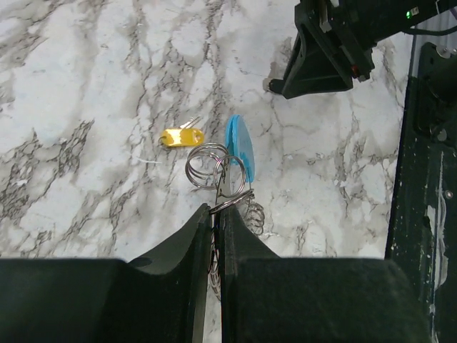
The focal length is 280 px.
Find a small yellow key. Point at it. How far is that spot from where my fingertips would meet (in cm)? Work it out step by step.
Where the fingertips would meet: at (217, 210), depth ≈ 14.9 cm
Small yellow key: at (173, 137), depth ≈ 31.4 cm
Forward = object depth - fingertip depth = 31.4 - 14.9 = 16.5 cm
Right of the fingertips ≈ -5.7 cm
Down from the fingertips ≈ -6.1 cm
Total distance = sqrt(forward^2 + right^2 + down^2) = sqrt(16.5^2 + (-5.7)^2 + (-6.1)^2) = 18.5 cm
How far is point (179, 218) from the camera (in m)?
0.293
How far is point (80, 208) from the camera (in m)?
0.272
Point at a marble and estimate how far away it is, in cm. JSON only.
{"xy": [101, 74], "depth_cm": 32.5}
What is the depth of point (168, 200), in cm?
29.6
